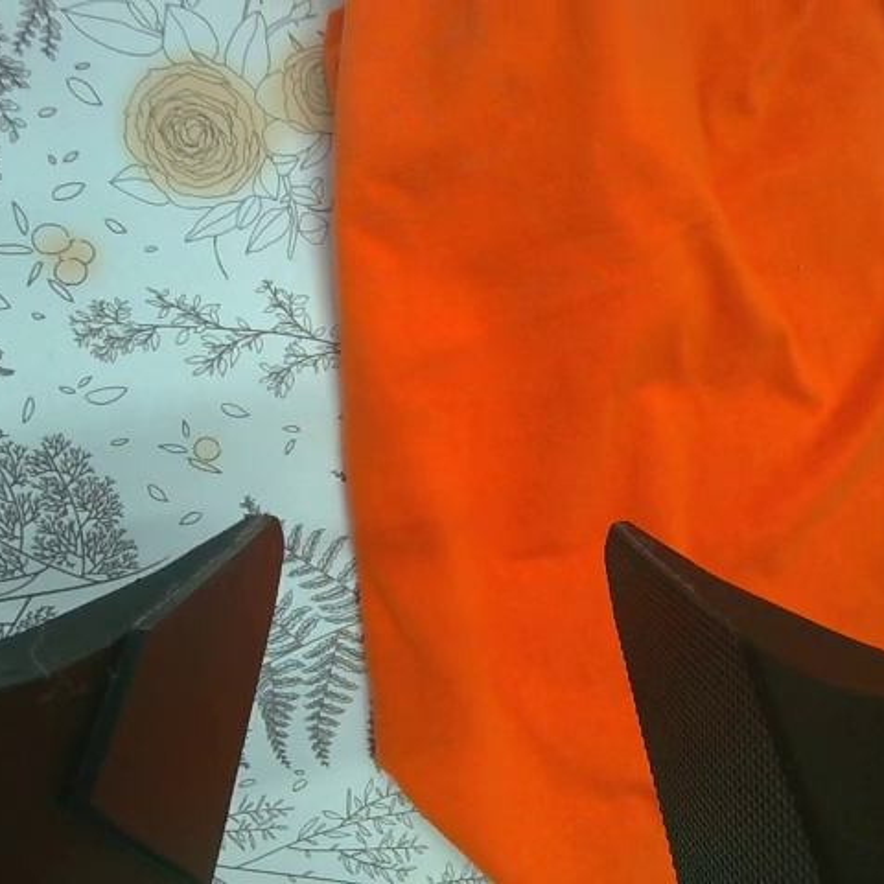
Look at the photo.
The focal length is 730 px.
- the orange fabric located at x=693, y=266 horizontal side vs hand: right
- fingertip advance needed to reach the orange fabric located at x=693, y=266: 4.6 in
